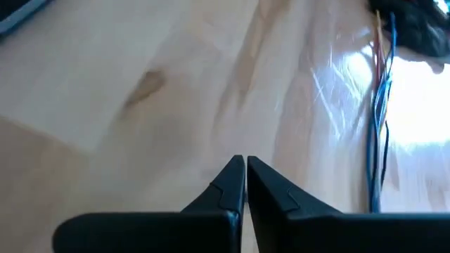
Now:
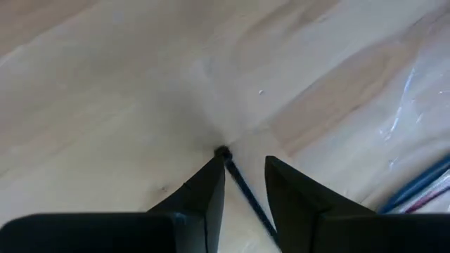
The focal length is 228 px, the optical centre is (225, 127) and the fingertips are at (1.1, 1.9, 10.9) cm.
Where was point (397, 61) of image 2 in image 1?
[308, 86]
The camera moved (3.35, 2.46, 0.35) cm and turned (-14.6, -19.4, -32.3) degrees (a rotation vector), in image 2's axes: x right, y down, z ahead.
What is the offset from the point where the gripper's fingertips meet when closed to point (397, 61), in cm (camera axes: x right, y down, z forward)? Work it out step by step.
Match in image 1: (308, 86)
Lens distortion: small
With the camera's turn undone = (308, 86) rotated by (14.6, 19.4, 32.3) degrees = (449, 102)
Shift in x = 449 − 397 = 52 px
Pixels from centre = 449 − 225 = 224 px
Depth = (focal length × move right − pixels from centre × move ahead) / shift = (228 × 3.35 − 224 × 0.35) / 52 = (763.8 − 78.4) / 52 = 685.4 / 52 = 13.2 cm
Right of the camera ≈ 10.1 cm
Down from the camera ≈ -3.9 cm
From the fingertips = (right, down, depth) − fingertips = (10.1, -3.9, 13.2) − (1.1, 1.9, 10.9) = (9.0, -5.8, 2.3) cm
Between the fingers? no
